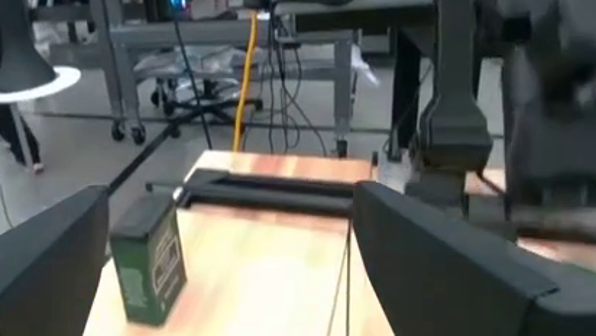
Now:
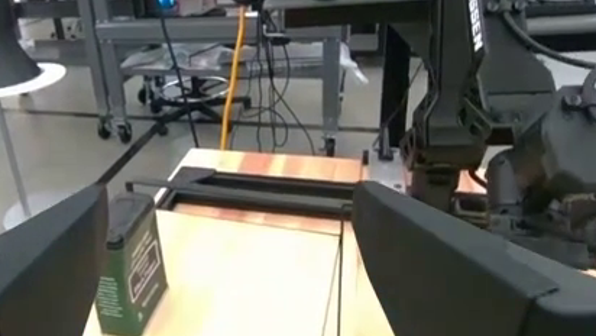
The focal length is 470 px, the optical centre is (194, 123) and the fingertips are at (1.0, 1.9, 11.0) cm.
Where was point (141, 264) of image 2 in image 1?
[163, 258]
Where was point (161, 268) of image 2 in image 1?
[180, 263]
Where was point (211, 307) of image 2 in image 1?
[228, 299]
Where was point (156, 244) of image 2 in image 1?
[176, 240]
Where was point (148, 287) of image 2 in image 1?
[169, 280]
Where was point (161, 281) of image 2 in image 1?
[181, 275]
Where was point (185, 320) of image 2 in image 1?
[204, 312]
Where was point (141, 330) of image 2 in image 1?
[163, 320]
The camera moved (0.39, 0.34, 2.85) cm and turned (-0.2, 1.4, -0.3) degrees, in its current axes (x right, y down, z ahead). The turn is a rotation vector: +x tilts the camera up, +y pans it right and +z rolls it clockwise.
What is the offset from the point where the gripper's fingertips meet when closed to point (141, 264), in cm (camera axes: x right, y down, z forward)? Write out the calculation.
In image 1: (163, 258)
Lens distortion: small
Without the rotation = (163, 258) rotated by (0.2, -1.4, 0.3) degrees = (151, 256)
Parallax in x = 151 - 141 = 10 px
Pixels from centre = 151 - 194 = -43 px
Depth = (focal length · move right - pixels from centre · move ahead) / parallax = (470 · 0.39 - (-43) · 2.85) / 10 = (183.3 - (-122.55)) / 10 = 305.85 / 10 = 30.6 cm
Right of the camera = (x - centre x) · depth / focal length = (141 - 194) · 30.6 / 470 = -3.5 cm
Down from the camera = (y - centre y) · depth / focal length = (264 - 123) · 30.6 / 470 = 9.2 cm
From the fingertips = (right, down, depth) - fingertips = (-3.5, 9.2, 30.6) - (1.0, 1.9, 11.0) = (-4.5, 7.3, 19.6) cm
Would the fingertips close on that exact spot? no
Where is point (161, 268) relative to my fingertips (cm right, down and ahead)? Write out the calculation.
In image 1: (180, 263)
Lens distortion: small
Without the rotation = (180, 263) rotated by (0.2, -1.4, 0.3) degrees = (168, 261)
Parallax in x = 168 - 161 = 7 px, too small to triangulate
Depth by eye ≈ 34.4 cm
Right of the camera = (x - centre x) · depth / focal length = (161 - 194) · 34.4 / 470 = -2.4 cm
Down from the camera = (y - centre y) · depth / focal length = (268 - 123) · 34.4 / 470 = 10.6 cm
From the fingertips = (right, down, depth) - fingertips = (-2.4, 10.6, 34.4) - (1.0, 1.9, 11.0) = (-3.4, 8.7, 23.4) cm
Would the fingertips close on that exact spot? no
